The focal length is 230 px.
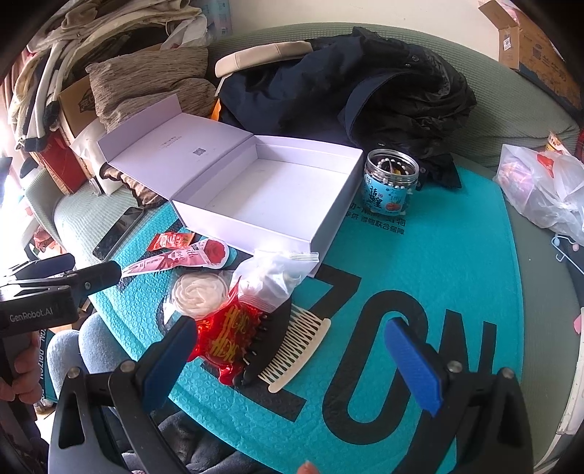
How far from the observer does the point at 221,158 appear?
34.8 centimetres

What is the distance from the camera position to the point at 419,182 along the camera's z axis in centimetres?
33.8

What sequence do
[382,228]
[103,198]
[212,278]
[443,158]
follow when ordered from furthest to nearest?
[103,198], [443,158], [382,228], [212,278]

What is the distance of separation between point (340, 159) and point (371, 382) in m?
0.334

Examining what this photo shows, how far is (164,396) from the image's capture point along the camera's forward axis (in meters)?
0.063

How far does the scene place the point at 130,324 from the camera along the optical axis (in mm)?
222

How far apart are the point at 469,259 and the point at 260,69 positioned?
1.659 feet

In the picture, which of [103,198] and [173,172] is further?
[103,198]

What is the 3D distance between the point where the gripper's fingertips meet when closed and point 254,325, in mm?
93

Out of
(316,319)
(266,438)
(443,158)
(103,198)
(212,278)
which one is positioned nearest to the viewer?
(266,438)

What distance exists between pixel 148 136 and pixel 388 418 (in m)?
0.603

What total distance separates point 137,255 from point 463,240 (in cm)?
51.2

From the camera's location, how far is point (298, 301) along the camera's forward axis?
0.776ft

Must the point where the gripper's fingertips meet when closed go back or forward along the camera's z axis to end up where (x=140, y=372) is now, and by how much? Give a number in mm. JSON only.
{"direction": "back", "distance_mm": 72}

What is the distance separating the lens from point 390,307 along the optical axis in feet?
0.726

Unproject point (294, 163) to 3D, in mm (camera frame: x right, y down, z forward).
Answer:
(6, -164, 407)

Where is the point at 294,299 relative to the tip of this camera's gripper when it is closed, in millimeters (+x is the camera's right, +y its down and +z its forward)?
(2, 19, 109)

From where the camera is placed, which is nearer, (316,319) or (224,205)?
(316,319)

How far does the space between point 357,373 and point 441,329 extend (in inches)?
4.25

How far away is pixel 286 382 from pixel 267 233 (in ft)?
0.490

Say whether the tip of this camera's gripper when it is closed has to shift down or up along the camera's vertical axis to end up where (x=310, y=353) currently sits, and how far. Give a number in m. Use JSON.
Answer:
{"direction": "down", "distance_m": 0.065}

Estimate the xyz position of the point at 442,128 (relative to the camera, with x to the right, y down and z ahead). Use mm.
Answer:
(284, -226, 301)

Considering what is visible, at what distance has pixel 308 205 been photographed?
32.9 cm

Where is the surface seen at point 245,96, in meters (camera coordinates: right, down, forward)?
(-0.086, -0.282, 0.336)

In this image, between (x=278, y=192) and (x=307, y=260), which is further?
(x=278, y=192)

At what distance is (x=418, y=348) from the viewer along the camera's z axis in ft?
0.240

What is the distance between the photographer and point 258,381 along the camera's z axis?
0.182 m
